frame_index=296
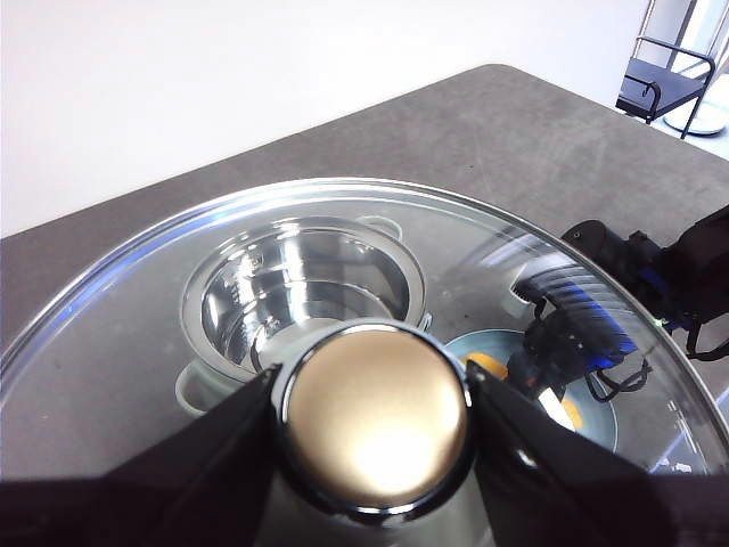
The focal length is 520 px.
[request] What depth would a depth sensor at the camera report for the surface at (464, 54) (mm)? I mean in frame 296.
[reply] 1152
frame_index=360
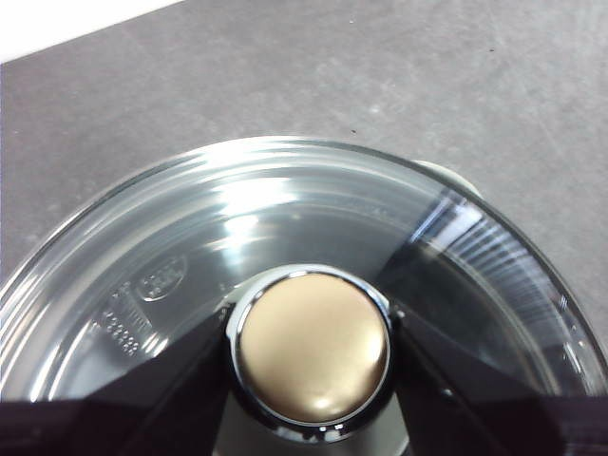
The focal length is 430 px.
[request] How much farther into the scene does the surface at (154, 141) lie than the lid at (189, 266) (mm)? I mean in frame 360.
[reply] 216
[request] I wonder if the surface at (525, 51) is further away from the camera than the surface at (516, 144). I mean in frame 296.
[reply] yep
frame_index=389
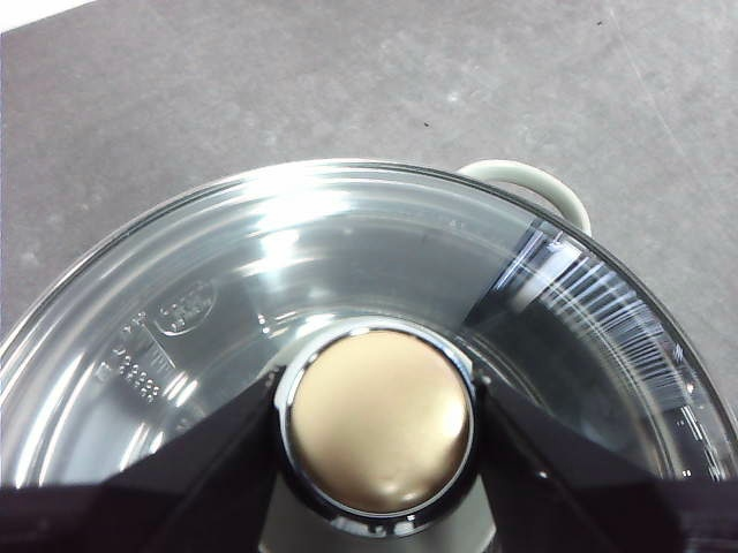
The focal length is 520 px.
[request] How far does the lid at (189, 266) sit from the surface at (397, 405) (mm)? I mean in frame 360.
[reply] 110
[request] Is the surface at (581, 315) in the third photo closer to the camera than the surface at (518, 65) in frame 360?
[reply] yep
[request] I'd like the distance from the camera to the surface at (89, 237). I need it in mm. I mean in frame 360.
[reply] 176
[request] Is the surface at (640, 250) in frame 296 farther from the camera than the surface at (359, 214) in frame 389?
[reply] yep
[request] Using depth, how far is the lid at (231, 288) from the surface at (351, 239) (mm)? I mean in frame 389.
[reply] 50
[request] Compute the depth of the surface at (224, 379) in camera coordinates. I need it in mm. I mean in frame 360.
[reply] 112
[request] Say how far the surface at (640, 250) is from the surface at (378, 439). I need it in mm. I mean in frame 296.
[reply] 457
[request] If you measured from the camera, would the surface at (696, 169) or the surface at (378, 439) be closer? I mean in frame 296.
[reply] surface at (378, 439)
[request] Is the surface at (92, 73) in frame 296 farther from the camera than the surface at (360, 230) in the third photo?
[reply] yep
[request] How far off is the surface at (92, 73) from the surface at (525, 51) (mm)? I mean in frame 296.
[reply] 987
